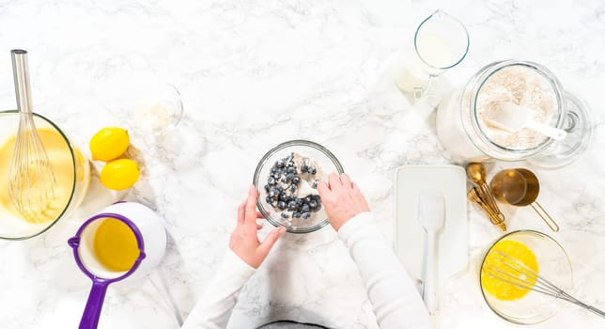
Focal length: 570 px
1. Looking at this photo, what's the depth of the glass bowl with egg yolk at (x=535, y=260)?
around 1026 millimeters
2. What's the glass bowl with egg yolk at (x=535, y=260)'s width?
around 169 millimeters
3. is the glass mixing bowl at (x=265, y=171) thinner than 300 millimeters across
yes
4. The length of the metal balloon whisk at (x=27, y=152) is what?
around 291 millimeters
